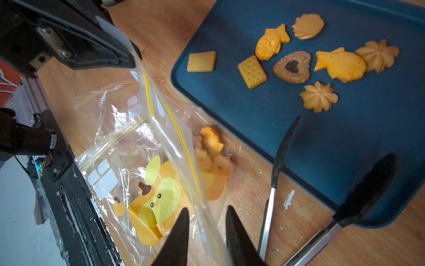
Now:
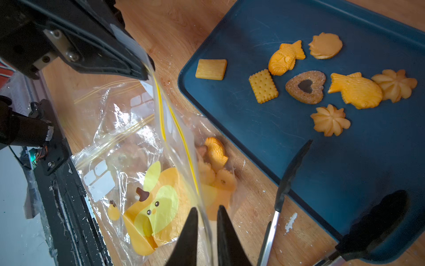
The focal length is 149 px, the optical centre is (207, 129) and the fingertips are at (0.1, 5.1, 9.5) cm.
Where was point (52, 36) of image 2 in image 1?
[45, 34]
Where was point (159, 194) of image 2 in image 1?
[160, 186]
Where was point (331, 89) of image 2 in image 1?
[317, 67]
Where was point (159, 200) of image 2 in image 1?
[161, 192]
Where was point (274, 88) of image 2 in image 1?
[263, 72]
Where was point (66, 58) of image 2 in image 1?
[60, 56]
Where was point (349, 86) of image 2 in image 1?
[333, 61]
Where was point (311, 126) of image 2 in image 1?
[301, 104]
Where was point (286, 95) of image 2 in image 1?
[274, 78]
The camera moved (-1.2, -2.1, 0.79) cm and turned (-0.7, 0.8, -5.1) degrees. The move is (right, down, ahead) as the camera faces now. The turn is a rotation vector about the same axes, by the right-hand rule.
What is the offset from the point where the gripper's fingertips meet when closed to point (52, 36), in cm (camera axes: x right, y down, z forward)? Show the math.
Same point in image 1: (45, 34)
Lens distortion: small
Without the rotation = (45, 34) rotated by (0.7, -0.8, 5.1) degrees = (48, 15)
Disparity in y = 15 - 36 = -21 px
Pixels from centre = 15 - 129 = -114 px
Depth = (focal length * move down - pixels from centre * move ahead) / disparity = (149 * (-2.1) - (-114) * 0.79) / (-21) = (-312.9 - (-90.06)) / (-21) = -222.84 / (-21) = 10.6 cm
Right of the camera ~ -11.1 cm
Down from the camera ~ -6.2 cm
Offset = (right, down, depth) - fingertips = (-11.1, -6.2, 10.6) - (0.1, 5.1, 9.5) = (-11.2, -11.3, 1.1) cm
If I closed now, would that point be between the fingertips? no
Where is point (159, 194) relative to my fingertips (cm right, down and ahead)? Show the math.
Same point in image 1: (160, 186)
Lens distortion: small
Without the rotation = (160, 186) rotated by (0.7, -0.8, 5.1) degrees = (153, 180)
Disparity in y = 180 - 194 = -14 px
Pixels from centre = 180 - 129 = 51 px
Depth = (focal length * move down - pixels from centre * move ahead) / disparity = (149 * (-2.1) - 51 * 0.79) / (-14) = (-312.9 - 40.29) / (-14) = -353.19 / (-14) = 25.2 cm
Right of the camera ~ -8.3 cm
Down from the camera ~ 10.2 cm
Offset = (right, down, depth) - fingertips = (-8.3, 10.2, 25.2) - (0.1, 5.1, 9.5) = (-8.4, 5.1, 15.7) cm
If I closed now, would that point be between the fingertips? no
